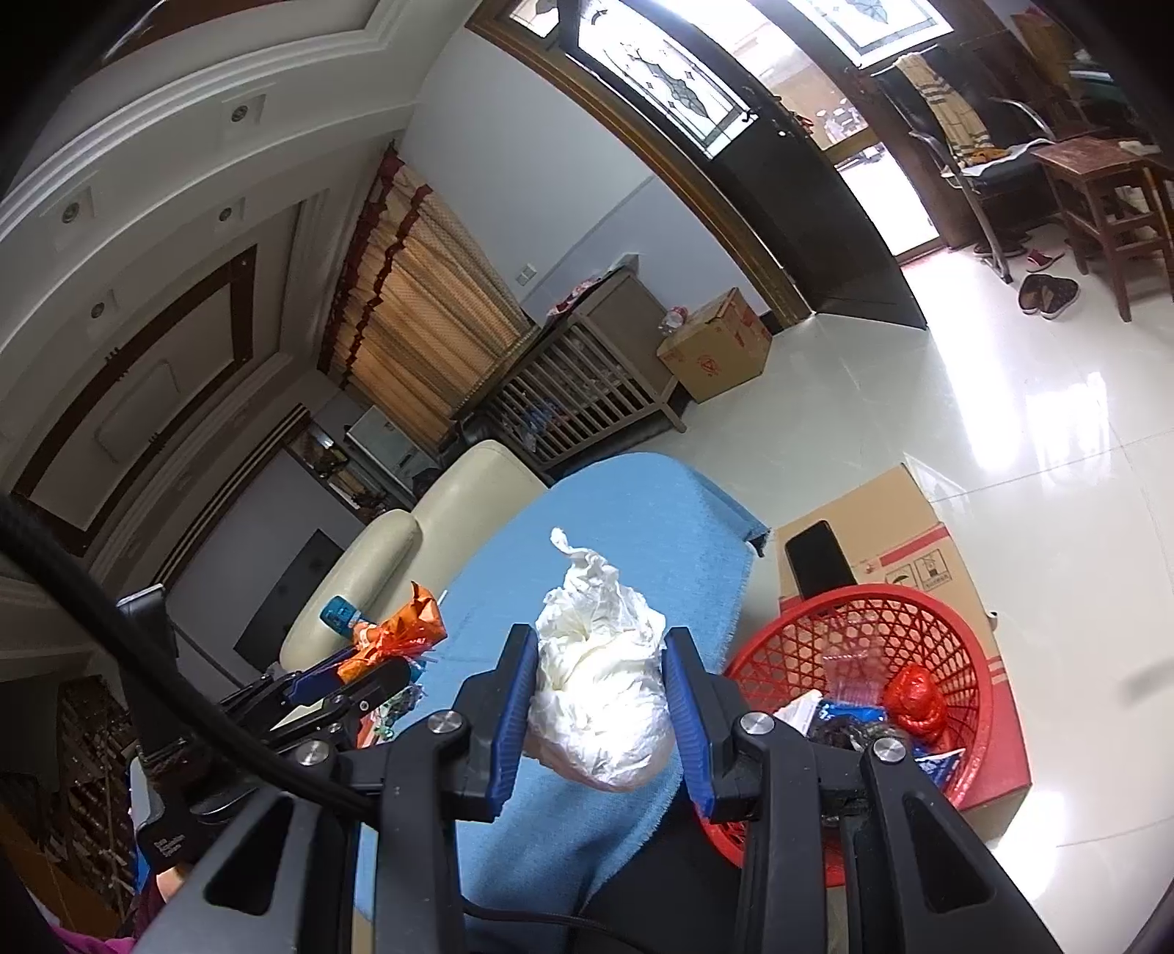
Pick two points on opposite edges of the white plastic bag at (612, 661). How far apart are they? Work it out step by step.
Physical size ≈ 3.1 cm
Edges: (539, 655), (659, 666)
Apparent size = √((659 − 539)² + (666 − 655)²) = 121 px
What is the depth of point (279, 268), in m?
2.54
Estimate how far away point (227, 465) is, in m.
3.54
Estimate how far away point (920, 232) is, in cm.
163.0
